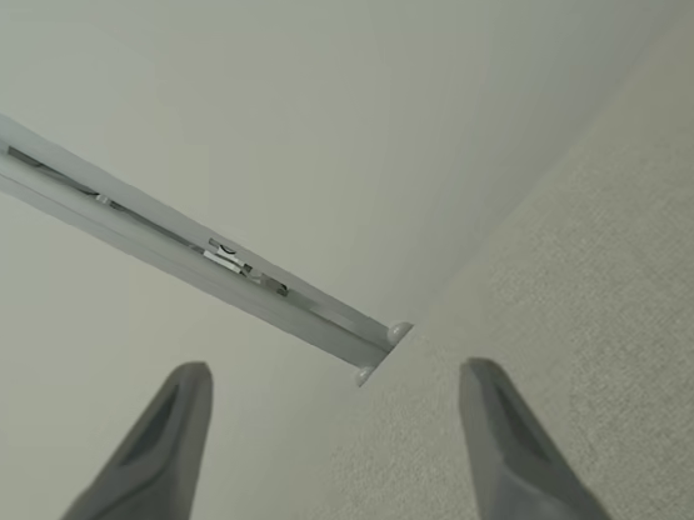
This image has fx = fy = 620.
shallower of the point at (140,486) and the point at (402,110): The point at (140,486)
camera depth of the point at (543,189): 43 cm
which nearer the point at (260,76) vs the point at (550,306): The point at (550,306)
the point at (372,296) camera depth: 79 cm
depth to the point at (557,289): 34 cm
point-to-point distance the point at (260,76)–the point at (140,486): 62 cm
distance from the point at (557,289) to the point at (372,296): 46 cm
